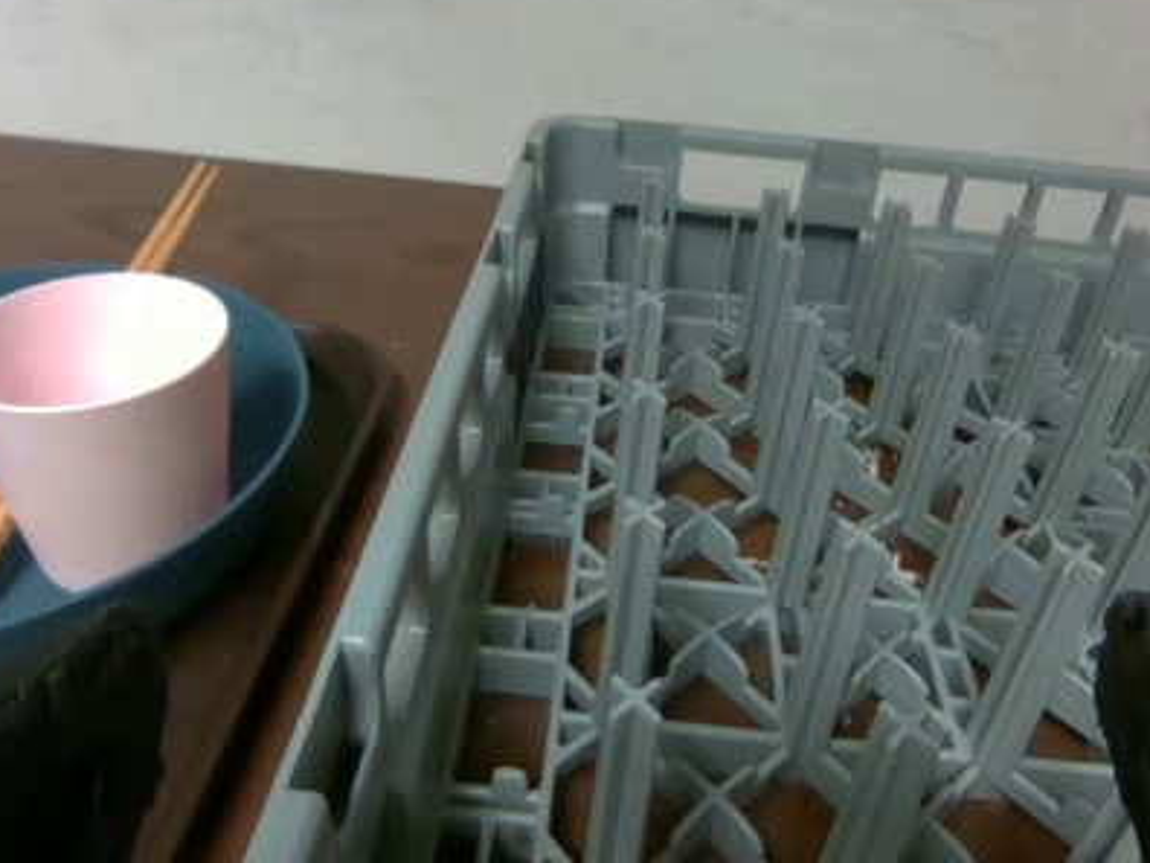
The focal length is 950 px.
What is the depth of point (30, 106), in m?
0.621
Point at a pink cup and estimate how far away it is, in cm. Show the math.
Position in the image: (85, 367)
Edges: (50, 282), (183, 537)
Span in the image = sqrt((183 - 50)^2 + (537 - 282)^2) = 288 px
Physical span ≈ 9.2 cm
Depth = focal length * physical span / span in the image = 950 * 9.2 / 288 = 30.3 cm
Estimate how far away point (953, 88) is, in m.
0.568
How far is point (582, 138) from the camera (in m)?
0.443
